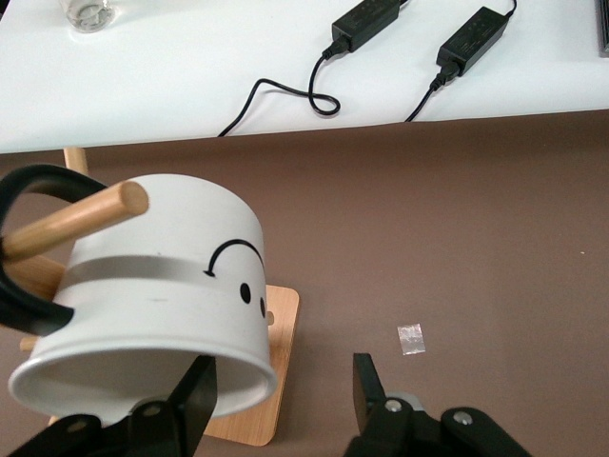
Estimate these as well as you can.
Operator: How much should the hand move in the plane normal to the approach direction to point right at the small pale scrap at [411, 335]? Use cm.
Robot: 12.1 cm right, 6.7 cm down
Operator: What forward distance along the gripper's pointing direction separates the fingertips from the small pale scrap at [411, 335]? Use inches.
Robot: 8.7 in
